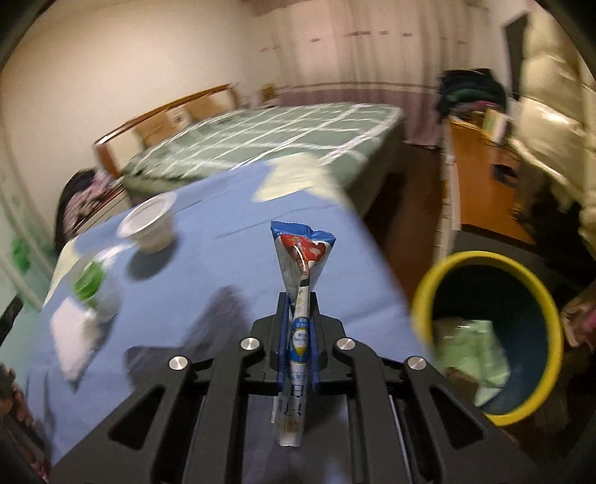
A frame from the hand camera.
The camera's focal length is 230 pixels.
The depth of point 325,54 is 2170 millimetres.
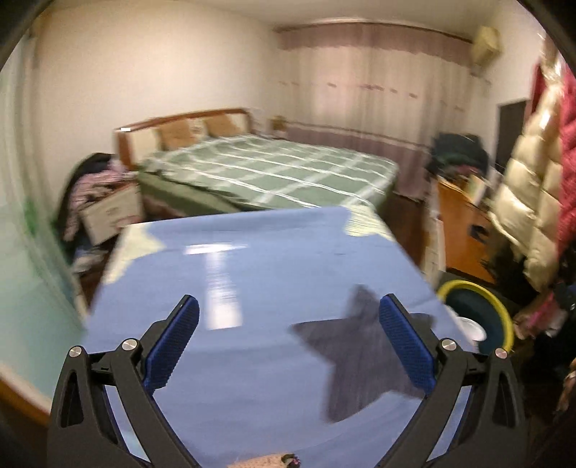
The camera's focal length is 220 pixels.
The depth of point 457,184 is 1516 millimetres.
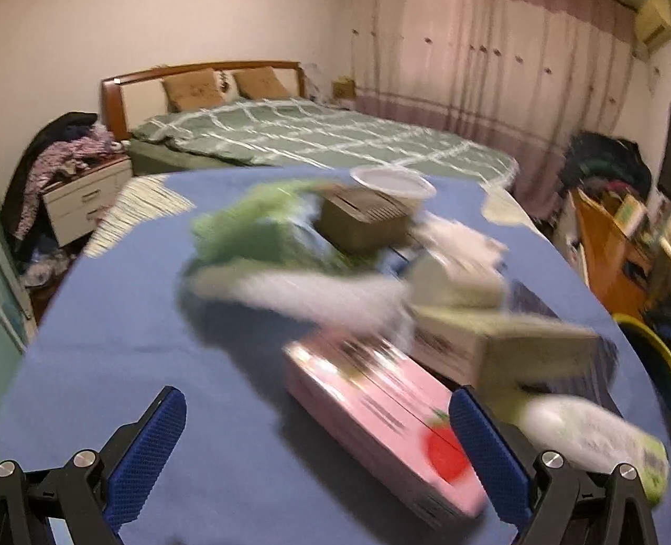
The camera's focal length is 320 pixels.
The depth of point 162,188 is 397 millimetres.
